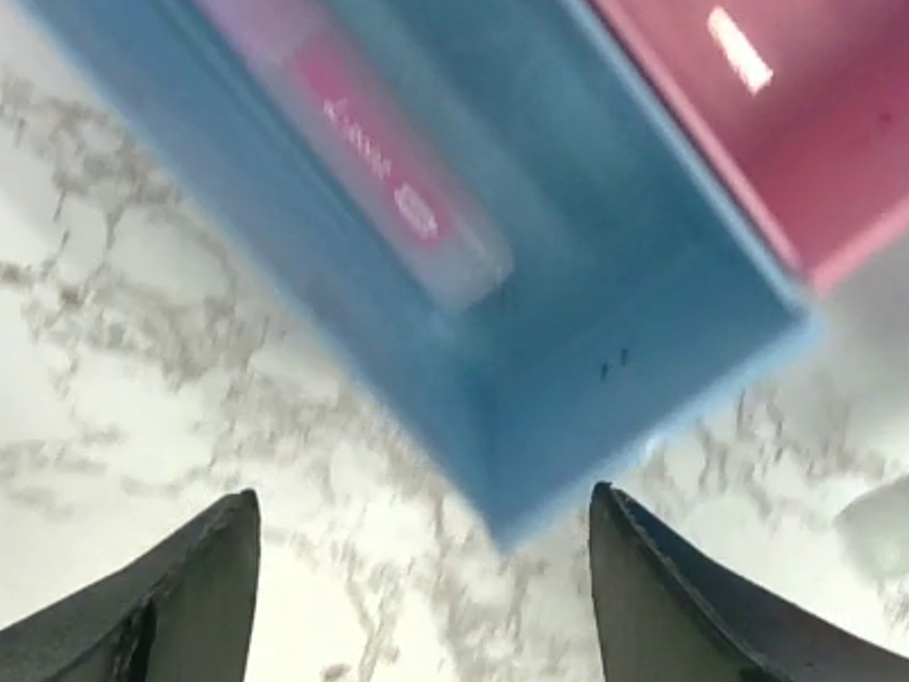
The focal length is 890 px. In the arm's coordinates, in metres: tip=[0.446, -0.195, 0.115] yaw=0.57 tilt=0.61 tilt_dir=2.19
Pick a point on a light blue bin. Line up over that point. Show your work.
Light blue bin: at (642, 304)
Spot straight below the gripper: (429, 449)
Error right in the image: about 0.050 m
Error up in the image: about 0.022 m
Image right, in the arm's axes = (cos(yaw), sin(yaw)) = (cos(0.57), sin(0.57)) = (0.842, 0.540)
Image up, in the arm's axes = (-sin(yaw), cos(yaw)) = (-0.540, 0.842)
Move = error right * image right + error up * image up = 0.050 * (0.842, 0.540) + 0.022 * (-0.540, 0.842) = (0.030, 0.046) m
Goal = tip + move = (0.446, -0.195) + (0.030, 0.046) = (0.476, -0.149) m
Length of the move = sqrt(0.030^2 + 0.046^2) = 0.055 m
Lined up before the move (within 0.02 m)? 0.055 >= 0.02, so no
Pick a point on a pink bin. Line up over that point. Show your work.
Pink bin: at (855, 21)
Spot straight below the gripper: (429, 449)
Error right in the image: about 0.101 m
Error up in the image: about 0.089 m
Image right, in the arm's axes = (cos(yaw), sin(yaw)) = (cos(0.57), sin(0.57)) = (0.842, 0.540)
Image up, in the arm's axes = (-sin(yaw), cos(yaw)) = (-0.540, 0.842)
Move = error right * image right + error up * image up = 0.101 * (0.842, 0.540) + 0.089 * (-0.540, 0.842) = (0.037, 0.129) m
Goal = tip + move = (0.446, -0.195) + (0.037, 0.129) = (0.483, -0.066) m
Length of the move = sqrt(0.037^2 + 0.129^2) = 0.134 m
Lined up before the move (within 0.02 m)? 0.134 >= 0.02, so no
